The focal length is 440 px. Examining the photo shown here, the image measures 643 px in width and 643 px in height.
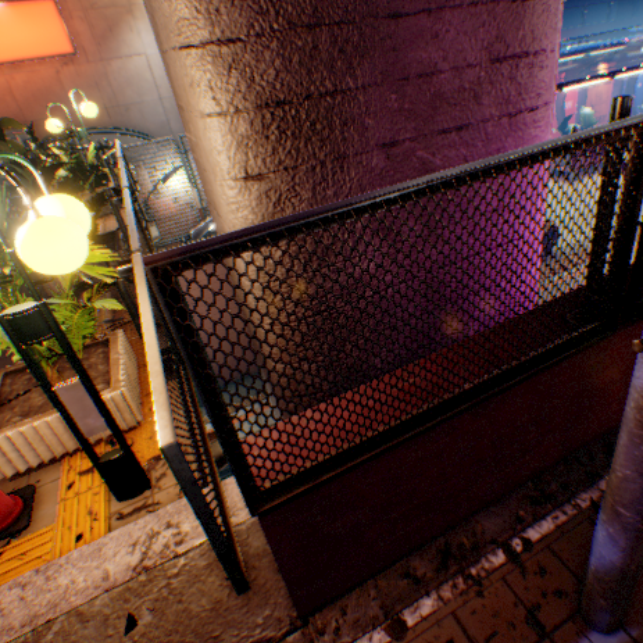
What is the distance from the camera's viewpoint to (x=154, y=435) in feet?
12.5

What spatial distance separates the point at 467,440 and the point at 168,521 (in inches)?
77.7

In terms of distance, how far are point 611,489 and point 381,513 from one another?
3.71 ft

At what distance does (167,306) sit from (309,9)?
2279 mm

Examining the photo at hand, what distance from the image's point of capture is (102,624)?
262 centimetres

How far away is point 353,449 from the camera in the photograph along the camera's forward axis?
80.5 inches

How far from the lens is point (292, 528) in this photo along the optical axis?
2.15 metres

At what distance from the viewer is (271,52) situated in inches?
105

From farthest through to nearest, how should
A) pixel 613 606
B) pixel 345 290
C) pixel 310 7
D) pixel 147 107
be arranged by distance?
pixel 147 107
pixel 345 290
pixel 310 7
pixel 613 606

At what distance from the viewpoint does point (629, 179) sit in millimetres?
1940

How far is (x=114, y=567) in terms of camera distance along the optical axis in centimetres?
283

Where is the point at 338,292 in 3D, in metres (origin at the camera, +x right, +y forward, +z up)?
(0.15, 3.64, 0.25)

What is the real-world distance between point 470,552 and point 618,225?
2036 mm

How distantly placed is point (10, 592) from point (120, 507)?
0.67 meters

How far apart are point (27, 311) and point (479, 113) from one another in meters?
3.35

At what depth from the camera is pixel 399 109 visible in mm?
3122

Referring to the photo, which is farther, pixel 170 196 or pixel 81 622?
pixel 170 196

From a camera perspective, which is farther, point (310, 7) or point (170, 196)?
point (170, 196)

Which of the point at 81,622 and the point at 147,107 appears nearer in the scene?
the point at 81,622

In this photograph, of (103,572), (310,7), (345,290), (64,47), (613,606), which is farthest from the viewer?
(64,47)

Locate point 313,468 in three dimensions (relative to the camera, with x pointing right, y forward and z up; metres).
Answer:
(-0.02, 1.97, -0.63)

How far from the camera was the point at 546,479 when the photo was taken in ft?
9.51

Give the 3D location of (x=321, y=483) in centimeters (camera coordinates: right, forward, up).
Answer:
(1, 210, -74)
